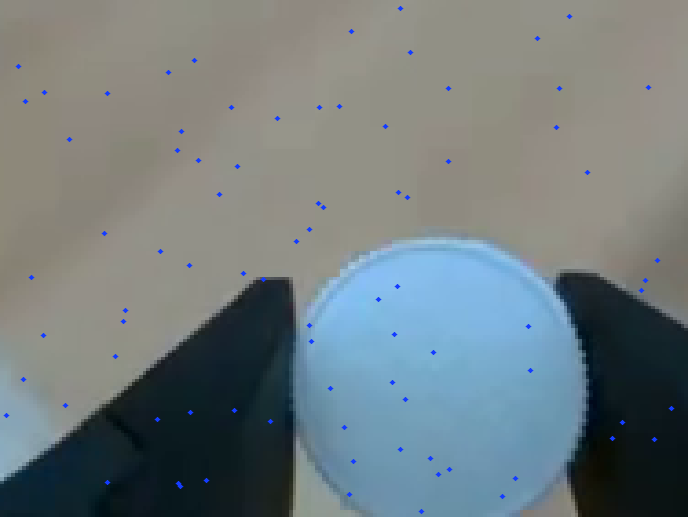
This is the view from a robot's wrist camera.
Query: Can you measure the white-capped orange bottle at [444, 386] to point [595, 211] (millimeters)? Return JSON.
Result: {"result_mm": 144}
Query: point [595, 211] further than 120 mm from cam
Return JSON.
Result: {"result": true}
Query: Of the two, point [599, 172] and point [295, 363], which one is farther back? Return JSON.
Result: {"result": "point [599, 172]"}
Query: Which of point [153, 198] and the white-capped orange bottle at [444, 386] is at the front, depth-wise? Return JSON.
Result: {"result": "white-capped orange bottle at [444, 386]"}
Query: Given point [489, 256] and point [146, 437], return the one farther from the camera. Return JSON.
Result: {"result": "point [489, 256]"}
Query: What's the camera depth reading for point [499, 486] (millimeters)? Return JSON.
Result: {"result_mm": 91}
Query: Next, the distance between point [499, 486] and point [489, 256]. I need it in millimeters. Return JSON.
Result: {"result_mm": 20}
